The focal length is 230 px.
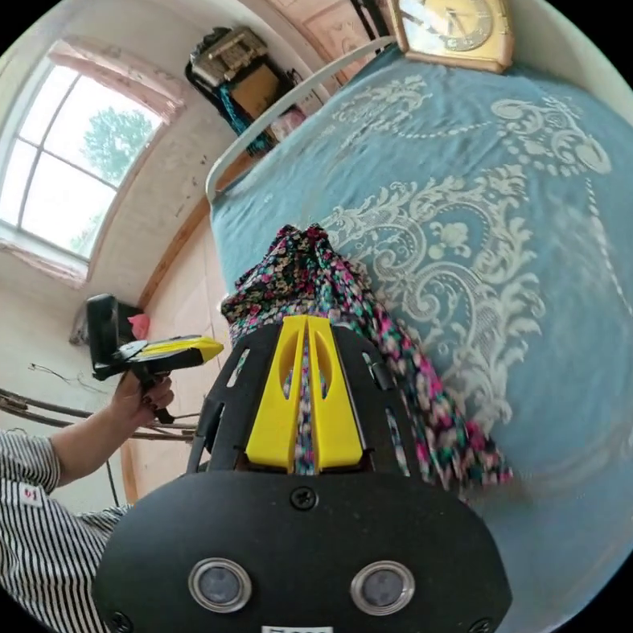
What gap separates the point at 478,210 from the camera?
0.769 ft

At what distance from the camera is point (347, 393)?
78 mm

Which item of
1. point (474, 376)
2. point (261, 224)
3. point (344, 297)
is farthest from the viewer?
point (261, 224)

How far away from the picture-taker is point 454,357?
0.21 metres

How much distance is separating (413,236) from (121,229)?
3221mm

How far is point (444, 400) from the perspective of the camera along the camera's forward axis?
180mm

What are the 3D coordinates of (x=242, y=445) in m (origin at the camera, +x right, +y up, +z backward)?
(-0.022, -0.038, -0.059)

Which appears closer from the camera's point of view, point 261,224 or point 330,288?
point 330,288

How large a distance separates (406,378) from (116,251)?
11.289 feet

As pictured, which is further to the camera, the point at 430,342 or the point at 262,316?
the point at 262,316

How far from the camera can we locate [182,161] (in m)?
1.89

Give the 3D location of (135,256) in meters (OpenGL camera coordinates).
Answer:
(-2.387, 0.819, -2.393)

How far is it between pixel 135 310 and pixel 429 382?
12.814 ft

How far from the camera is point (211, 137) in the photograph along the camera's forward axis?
6.026ft

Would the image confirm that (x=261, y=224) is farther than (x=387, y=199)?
Yes

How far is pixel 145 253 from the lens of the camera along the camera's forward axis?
8.037 ft

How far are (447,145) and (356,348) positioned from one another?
40.7 centimetres

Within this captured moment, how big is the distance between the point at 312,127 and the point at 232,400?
74.4 cm

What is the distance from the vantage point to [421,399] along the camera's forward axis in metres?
0.19

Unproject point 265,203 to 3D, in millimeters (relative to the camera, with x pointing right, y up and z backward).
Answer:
(-124, 277, -514)

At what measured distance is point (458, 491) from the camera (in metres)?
0.15

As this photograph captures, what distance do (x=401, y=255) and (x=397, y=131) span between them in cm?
30.0

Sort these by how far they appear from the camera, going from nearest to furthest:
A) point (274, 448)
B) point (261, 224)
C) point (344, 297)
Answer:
point (274, 448) < point (344, 297) < point (261, 224)
